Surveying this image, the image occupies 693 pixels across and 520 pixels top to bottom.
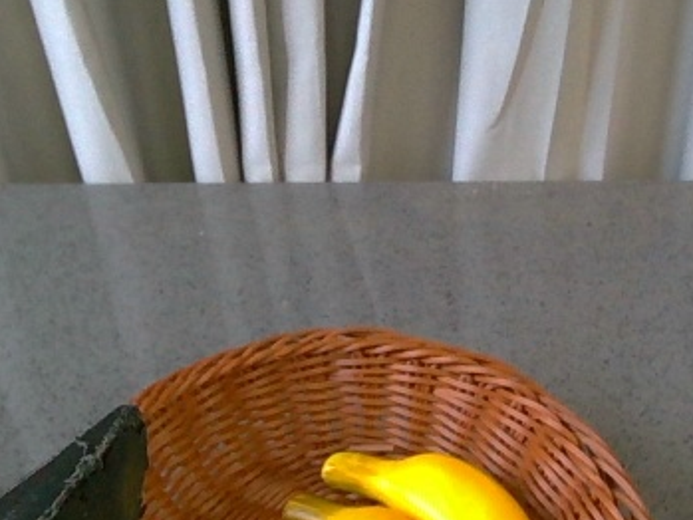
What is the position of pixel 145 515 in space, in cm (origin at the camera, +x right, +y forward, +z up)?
(-8.5, 34.6, -10.9)

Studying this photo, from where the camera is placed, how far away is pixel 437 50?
602 millimetres

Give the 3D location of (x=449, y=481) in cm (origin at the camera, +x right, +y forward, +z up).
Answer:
(4.3, 32.8, -9.2)

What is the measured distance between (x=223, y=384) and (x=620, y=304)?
26.5cm

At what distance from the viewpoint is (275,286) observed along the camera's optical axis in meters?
0.538

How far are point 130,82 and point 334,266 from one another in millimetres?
241

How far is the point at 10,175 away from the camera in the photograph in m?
0.700

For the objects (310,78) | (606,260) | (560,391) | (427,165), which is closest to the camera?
(560,391)

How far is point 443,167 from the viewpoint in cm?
66.1

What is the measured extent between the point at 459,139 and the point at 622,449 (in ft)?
1.004

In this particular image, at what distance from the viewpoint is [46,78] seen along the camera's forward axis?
0.659 meters

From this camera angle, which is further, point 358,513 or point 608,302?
point 608,302

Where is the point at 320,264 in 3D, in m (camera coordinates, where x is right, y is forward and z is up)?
(-0.017, 0.555, -0.003)

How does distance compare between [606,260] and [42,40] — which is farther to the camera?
[42,40]

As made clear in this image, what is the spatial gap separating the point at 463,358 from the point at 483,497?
0.223 ft

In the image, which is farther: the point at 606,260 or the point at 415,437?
the point at 606,260

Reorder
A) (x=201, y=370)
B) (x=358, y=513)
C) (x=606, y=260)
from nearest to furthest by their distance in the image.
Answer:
(x=358, y=513)
(x=201, y=370)
(x=606, y=260)

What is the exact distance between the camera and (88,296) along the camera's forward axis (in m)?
0.540

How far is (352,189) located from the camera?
2.111ft

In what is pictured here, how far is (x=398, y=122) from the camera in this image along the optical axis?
2.083 ft

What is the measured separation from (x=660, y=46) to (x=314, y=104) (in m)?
0.269

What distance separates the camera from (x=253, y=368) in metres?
0.377

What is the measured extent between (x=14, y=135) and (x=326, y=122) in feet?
0.889
